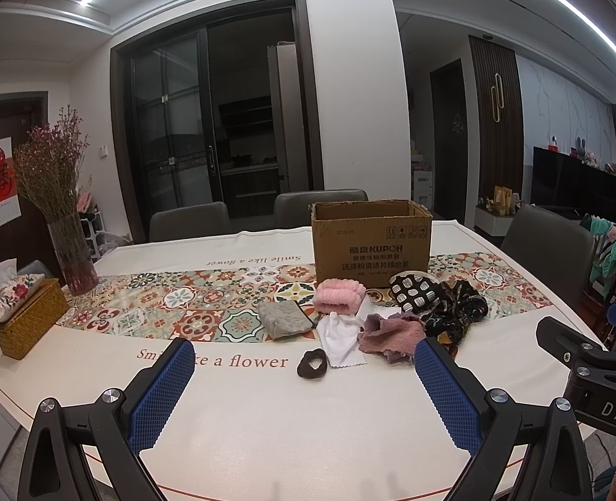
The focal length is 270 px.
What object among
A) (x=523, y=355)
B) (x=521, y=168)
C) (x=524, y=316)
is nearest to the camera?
(x=523, y=355)

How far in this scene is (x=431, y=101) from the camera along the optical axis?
314.0 cm

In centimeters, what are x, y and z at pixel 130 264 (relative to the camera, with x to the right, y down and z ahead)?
(-62.8, 4.1, 79.3)

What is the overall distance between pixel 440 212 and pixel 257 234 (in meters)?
3.338

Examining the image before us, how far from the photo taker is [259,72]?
312.8 cm

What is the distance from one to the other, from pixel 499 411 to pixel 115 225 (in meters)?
2.437

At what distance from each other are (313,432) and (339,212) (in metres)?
0.475

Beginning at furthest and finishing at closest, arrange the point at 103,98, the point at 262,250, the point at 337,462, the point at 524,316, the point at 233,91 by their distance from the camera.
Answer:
the point at 233,91
the point at 103,98
the point at 262,250
the point at 524,316
the point at 337,462

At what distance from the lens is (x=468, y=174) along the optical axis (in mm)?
2605

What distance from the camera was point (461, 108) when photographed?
2.460m

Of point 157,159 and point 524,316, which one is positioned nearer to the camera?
point 524,316

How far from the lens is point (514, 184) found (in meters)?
2.304

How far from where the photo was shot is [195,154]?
1742mm

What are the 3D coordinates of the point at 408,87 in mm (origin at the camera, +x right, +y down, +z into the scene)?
(1656, -2711, 3595)

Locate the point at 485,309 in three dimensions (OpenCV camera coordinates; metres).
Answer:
(0.317, 0.101, 0.392)

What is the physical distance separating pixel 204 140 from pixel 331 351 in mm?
1773

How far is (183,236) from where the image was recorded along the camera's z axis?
1007 millimetres

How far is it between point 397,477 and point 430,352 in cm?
22.0

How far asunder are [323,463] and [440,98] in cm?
397.2

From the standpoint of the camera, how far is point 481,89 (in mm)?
1953

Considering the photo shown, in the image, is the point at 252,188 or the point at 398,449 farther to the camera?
the point at 252,188

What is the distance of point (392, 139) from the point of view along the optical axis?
5.171 ft

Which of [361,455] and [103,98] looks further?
[103,98]
